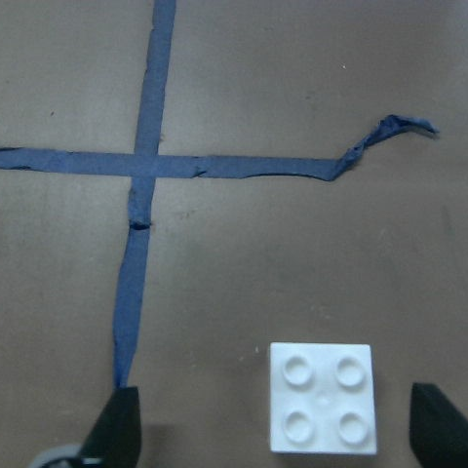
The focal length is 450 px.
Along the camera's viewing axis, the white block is 13.9 centimeters out.
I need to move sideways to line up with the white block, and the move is 1.4 centimeters right.
